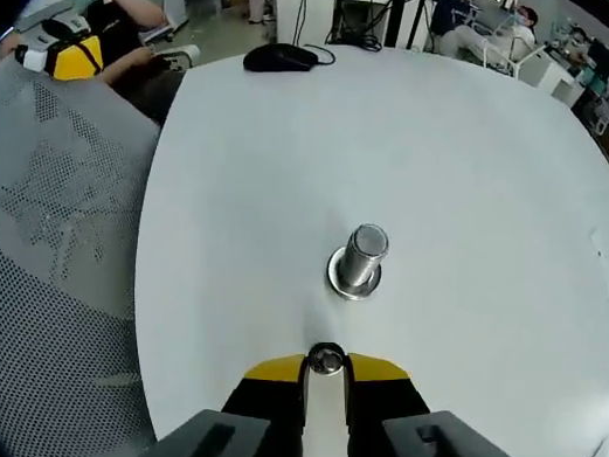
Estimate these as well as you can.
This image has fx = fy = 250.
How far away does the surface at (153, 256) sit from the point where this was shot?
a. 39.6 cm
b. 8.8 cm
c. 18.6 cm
c. 18.6 cm
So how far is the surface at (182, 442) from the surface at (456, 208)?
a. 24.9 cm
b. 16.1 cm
a. 24.9 cm
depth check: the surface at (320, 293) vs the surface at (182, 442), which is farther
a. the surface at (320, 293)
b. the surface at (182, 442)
a. the surface at (320, 293)
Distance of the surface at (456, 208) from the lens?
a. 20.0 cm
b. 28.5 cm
a. 20.0 cm
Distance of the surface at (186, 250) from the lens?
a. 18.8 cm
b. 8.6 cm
a. 18.8 cm
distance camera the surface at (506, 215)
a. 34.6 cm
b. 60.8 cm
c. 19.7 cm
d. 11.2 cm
c. 19.7 cm
